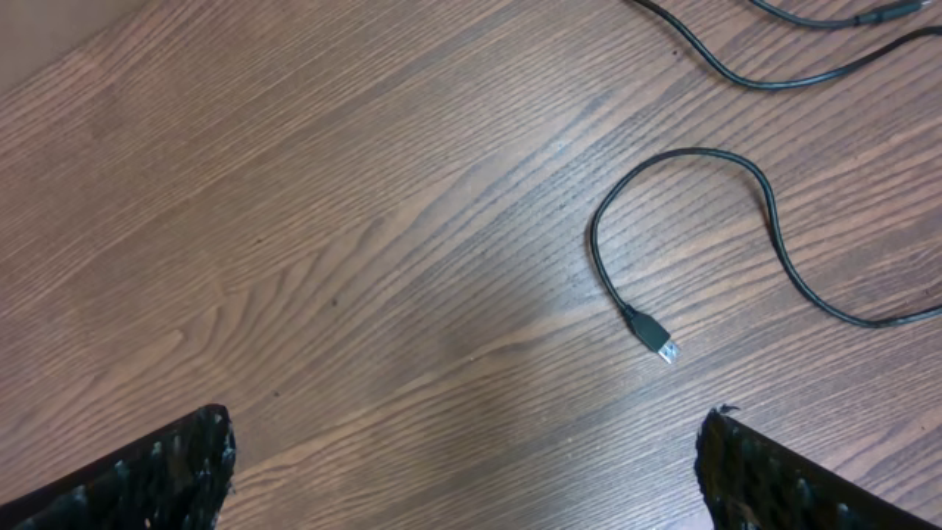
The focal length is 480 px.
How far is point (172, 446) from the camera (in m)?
0.076
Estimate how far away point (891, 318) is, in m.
0.307
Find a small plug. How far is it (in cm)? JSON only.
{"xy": [645, 329], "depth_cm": 32.6}
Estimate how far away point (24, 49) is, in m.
0.386
